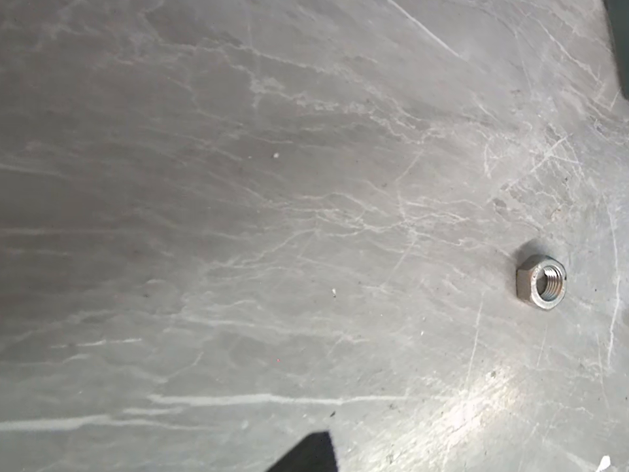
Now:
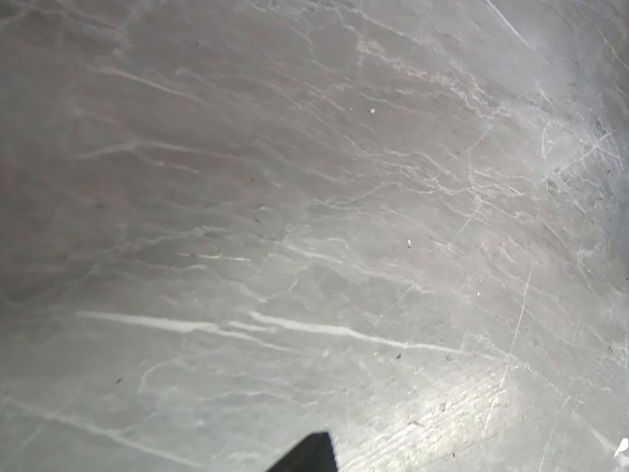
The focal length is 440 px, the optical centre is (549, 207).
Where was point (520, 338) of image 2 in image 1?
[475, 372]
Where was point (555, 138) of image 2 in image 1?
[500, 153]
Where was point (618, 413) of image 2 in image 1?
[595, 431]
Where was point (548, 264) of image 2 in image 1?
[502, 289]
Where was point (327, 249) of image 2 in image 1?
[235, 313]
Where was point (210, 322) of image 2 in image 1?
[101, 414]
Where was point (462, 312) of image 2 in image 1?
[404, 356]
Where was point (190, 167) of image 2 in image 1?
[57, 250]
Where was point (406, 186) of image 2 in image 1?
[324, 232]
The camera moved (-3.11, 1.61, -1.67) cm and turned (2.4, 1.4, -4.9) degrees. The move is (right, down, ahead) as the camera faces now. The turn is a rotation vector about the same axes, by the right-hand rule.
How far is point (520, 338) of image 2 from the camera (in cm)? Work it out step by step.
In image 1: (475, 372)
Lens distortion: small, but non-square pixels can throw off triangulation
Depth by eye ≈ 21.6 cm
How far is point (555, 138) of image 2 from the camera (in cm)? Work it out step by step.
In image 1: (500, 153)
Lens distortion: small
Without the rotation = (500, 153) rotated by (-2.4, -1.4, 4.9) degrees = (493, 167)
Parallax in x = 493 − 555 = -62 px
Pixels from centre = 493 − 549 = -56 px
Depth = (focal length × move right − pixels from centre × move ahead) / parallax = (440 × (-3.11) − (-56) × (-1.67)) / (-62) = (-1368.4 − 93.52) / (-62) = -1461.92 / (-62) = 23.6 cm
